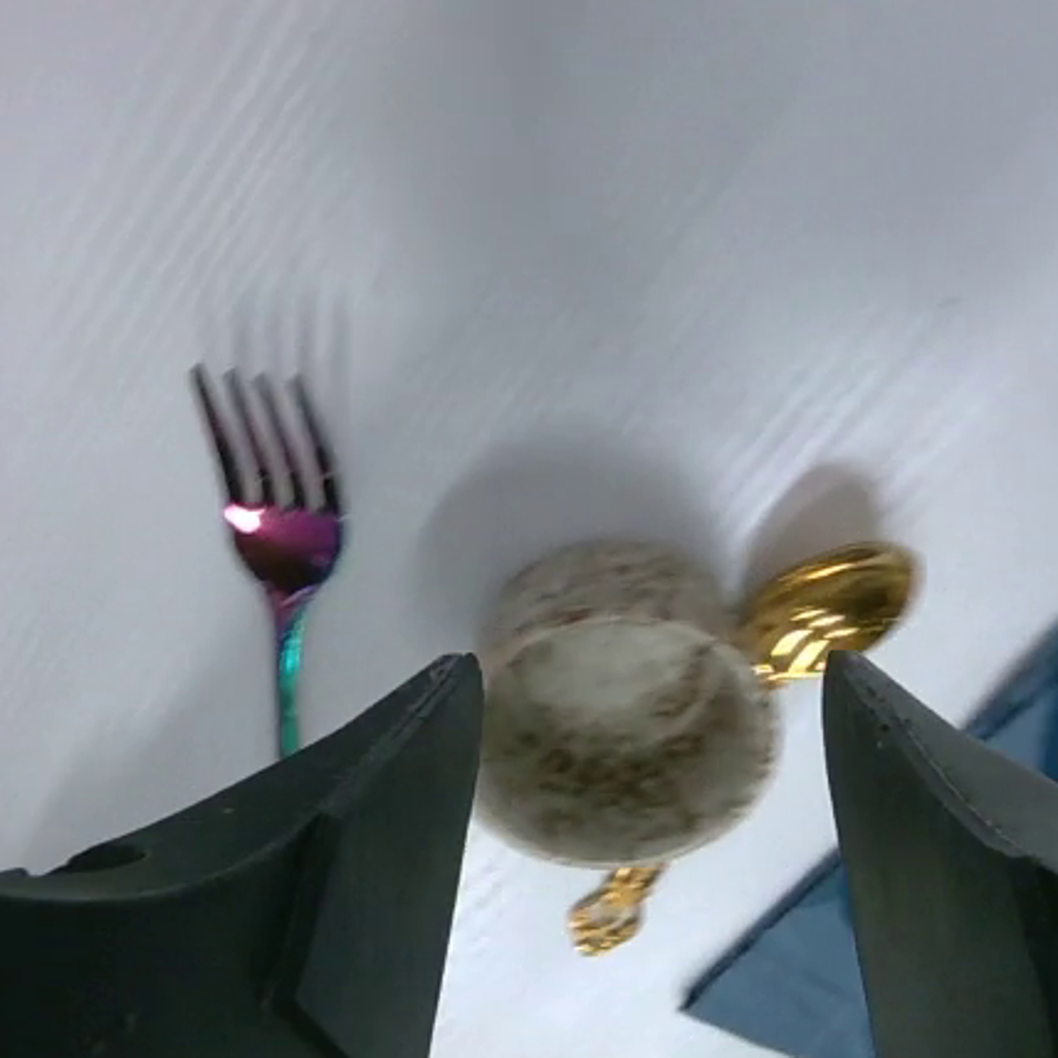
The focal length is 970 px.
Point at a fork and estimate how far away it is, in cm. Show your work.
Location: (280, 512)
Edge pixels: (240, 560), (342, 537)
Size in the image = √((342 - 240)² + (560 - 537)²) = 105 px
Real size ≈ 2.4 cm
Distance = focal length · real size / size in the image = 970 · 2.4 / 105 = 22.2 cm
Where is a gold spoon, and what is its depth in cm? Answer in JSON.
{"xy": [841, 599], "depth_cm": 22.4}
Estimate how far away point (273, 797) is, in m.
0.090
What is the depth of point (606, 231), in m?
0.197
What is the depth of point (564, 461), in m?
0.220
